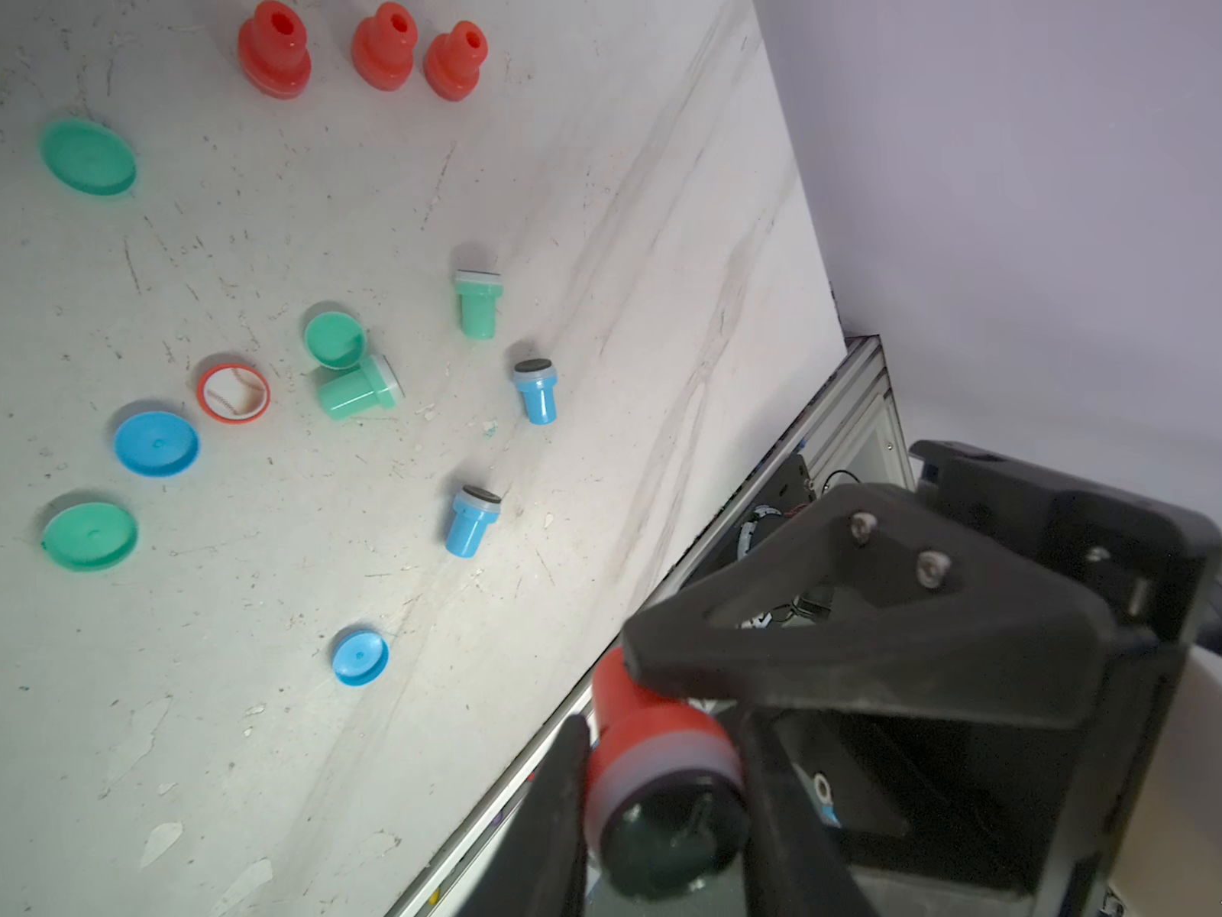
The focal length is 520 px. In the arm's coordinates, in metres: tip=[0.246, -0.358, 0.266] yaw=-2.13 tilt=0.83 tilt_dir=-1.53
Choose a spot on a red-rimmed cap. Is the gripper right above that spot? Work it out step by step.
Red-rimmed cap: at (234, 394)
Going straight down, the gripper lands at: (362, 539)
Gap right in the image ≈ -0.052 m
Gap up in the image ≈ 0.071 m
Image right, in the arm's axes = (cos(yaw), sin(yaw)) = (cos(-2.13), sin(-2.13)) = (-0.531, -0.848)
Image up, in the arm's axes = (-sin(yaw), cos(yaw)) = (0.848, -0.531)
Move = gap right × image right + gap up × image up = -0.052 × (-0.531, -0.848) + 0.071 × (0.848, -0.531) = (0.088, 0.006) m
New position = tip + move = (0.246, -0.358) + (0.088, 0.006) = (0.334, -0.352) m
Distance to move = √(0.088² + 0.006²) = 0.088 m
Lined up (within 0.02 m)? 0.088 ≥ 0.02, so no
